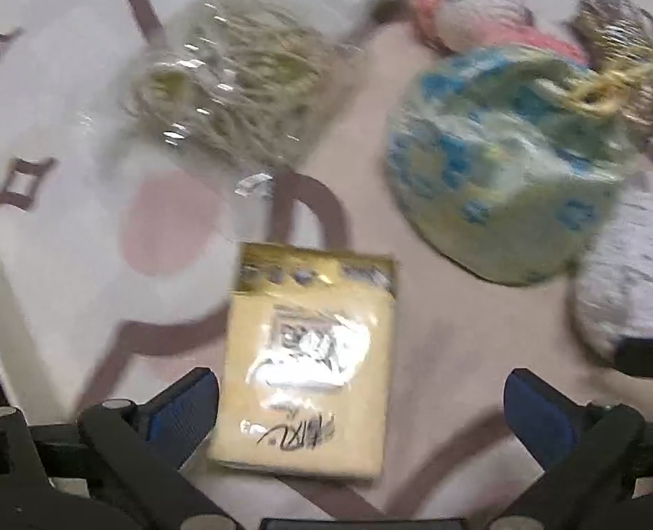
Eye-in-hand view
Which sits in front relative to the camera, the spot at (x=114, y=243) or the spot at (x=639, y=318)? the spot at (x=639, y=318)
Is the distance from the camera to the spot at (x=539, y=511) greater than the distance to the spot at (x=533, y=32)? no
how far the spot at (x=639, y=318) from the spot at (x=43, y=269)
Give it in millimetres. 227 mm
From the camera, how far is the spot at (x=134, y=340), in millimetres? 179 mm
How much distance separates the camera from the spot at (x=203, y=41), in millimetres? 188 mm
